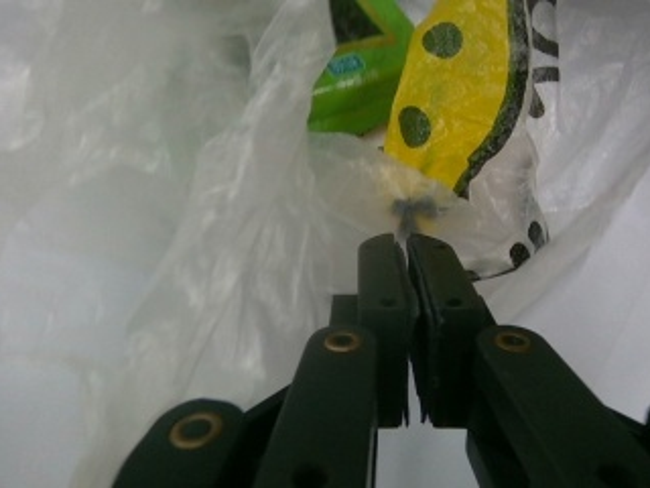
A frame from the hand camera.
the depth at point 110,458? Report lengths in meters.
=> 0.108 meters
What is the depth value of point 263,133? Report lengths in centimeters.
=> 14.8 centimeters
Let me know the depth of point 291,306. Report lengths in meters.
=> 0.130 meters
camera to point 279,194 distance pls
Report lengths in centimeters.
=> 14.2 centimeters
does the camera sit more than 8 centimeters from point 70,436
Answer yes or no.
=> yes
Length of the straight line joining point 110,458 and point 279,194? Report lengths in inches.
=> 3.3 inches
